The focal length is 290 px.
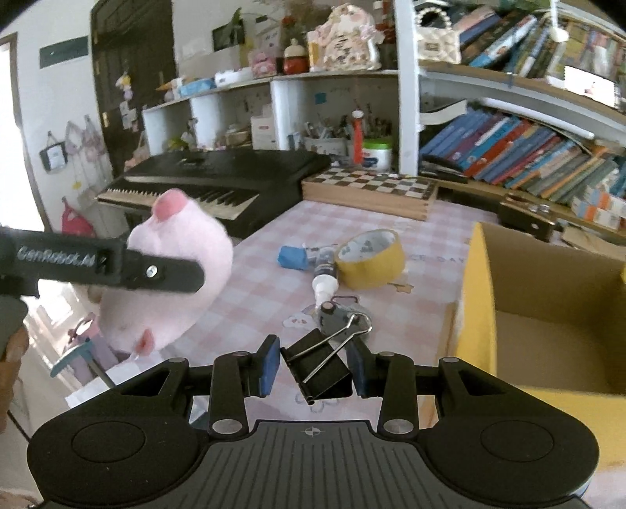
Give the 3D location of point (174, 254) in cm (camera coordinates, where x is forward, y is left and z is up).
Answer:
(15.2, 7.9, 0.9)

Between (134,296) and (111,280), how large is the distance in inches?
1.79

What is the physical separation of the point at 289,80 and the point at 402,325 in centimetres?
81.6

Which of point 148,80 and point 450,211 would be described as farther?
point 148,80

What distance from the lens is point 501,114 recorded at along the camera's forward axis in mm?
524

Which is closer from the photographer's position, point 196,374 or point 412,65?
point 196,374

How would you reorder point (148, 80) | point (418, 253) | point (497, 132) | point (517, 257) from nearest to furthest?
point (517, 257), point (418, 253), point (497, 132), point (148, 80)

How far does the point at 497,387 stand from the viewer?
0.065 m

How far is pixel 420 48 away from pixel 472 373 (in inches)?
27.04

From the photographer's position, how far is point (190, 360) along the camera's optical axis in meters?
0.302

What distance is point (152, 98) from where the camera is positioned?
1.292 m

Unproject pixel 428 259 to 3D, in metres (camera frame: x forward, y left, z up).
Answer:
(0.440, -0.181, 0.019)

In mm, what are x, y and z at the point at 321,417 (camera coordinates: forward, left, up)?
(241, -7, -133)

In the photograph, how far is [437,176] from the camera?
64.4 centimetres

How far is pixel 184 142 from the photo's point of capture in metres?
1.122

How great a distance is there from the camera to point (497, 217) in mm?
558

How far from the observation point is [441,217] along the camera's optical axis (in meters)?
0.561

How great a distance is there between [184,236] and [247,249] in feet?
1.129

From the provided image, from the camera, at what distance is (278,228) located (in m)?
0.553

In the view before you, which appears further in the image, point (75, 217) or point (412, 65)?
point (75, 217)

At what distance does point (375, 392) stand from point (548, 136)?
29.91 inches

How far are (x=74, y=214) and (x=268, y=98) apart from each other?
6.009ft

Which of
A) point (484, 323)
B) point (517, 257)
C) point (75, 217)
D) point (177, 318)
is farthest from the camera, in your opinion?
point (75, 217)
